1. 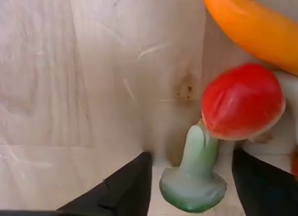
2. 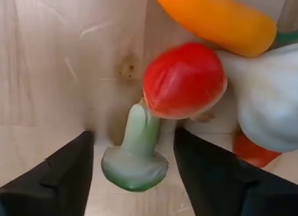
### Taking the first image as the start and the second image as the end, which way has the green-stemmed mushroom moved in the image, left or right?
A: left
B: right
A

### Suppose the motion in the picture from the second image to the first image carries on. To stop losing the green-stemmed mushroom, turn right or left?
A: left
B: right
B

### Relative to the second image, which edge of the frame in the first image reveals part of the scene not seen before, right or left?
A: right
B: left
B

